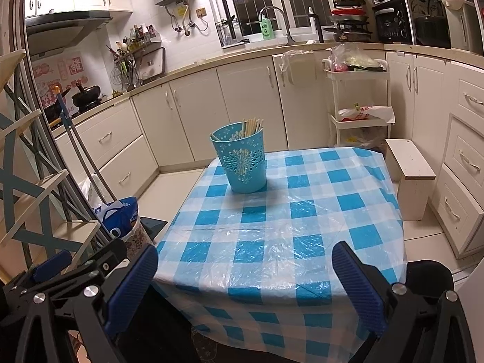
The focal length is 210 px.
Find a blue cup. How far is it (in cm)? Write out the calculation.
Location: (240, 156)
Edges: (236, 123), (242, 193)
Apparent size = sqrt((242 - 236)**2 + (193 - 123)**2) = 70 px
Physical size ~ 19.2 cm
Distance from the camera = focal length * physical size / apparent size = 210 * 19.2 / 70 = 57.6 cm
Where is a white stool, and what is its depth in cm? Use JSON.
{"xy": [409, 168], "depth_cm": 76.6}
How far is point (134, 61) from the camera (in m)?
1.717
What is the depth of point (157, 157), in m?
1.876
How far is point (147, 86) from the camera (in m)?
1.440
